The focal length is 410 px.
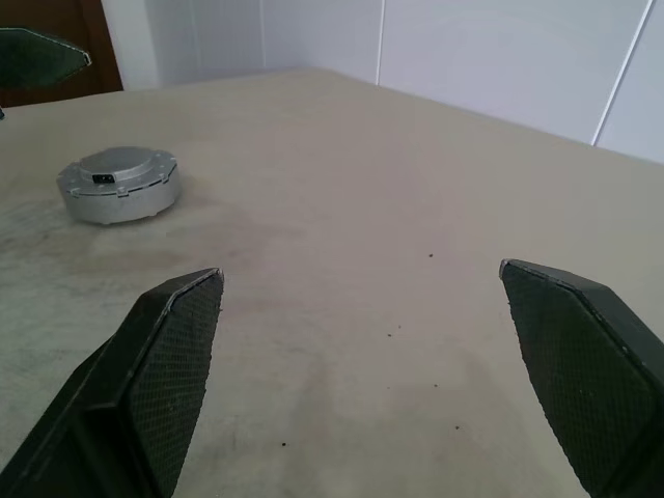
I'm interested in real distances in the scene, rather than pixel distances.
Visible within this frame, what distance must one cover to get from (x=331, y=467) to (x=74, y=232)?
264 millimetres

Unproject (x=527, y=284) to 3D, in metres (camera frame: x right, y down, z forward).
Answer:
(0.045, 0.008, 0.091)

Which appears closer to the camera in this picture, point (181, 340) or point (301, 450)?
point (181, 340)

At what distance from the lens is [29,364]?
211 mm

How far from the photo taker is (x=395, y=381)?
21.0cm

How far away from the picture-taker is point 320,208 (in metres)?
0.353

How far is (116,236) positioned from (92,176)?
0.158 ft

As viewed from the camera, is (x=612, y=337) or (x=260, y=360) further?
(x=260, y=360)

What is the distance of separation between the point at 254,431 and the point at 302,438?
2.2 centimetres

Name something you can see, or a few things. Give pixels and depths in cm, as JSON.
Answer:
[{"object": "motor housing", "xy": [115, 202], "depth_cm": 31.3}, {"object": "lid", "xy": [117, 165], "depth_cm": 32.2}]

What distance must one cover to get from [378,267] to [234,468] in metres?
0.159

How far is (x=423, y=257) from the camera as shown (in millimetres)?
297

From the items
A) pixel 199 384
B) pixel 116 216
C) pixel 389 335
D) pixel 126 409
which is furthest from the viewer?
pixel 116 216

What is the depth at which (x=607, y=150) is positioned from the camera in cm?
48.7

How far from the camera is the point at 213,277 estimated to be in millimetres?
97

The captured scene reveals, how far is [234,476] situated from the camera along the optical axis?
0.169m

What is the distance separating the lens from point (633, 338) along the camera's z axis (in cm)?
6.4

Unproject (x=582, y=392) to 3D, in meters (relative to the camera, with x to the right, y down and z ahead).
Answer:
(0.045, 0.025, 0.071)
